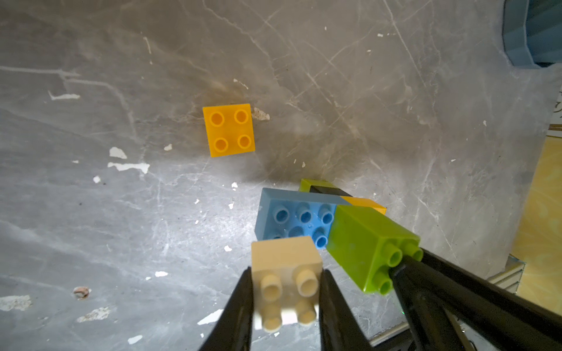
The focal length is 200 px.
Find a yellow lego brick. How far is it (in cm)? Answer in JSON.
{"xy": [229, 126], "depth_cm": 13.4}
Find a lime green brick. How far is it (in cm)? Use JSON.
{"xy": [369, 243], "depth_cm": 10.1}
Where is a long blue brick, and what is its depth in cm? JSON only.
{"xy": [293, 213], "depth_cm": 12.1}
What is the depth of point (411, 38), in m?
0.191
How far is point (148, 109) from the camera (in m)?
0.132
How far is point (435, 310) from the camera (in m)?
0.091
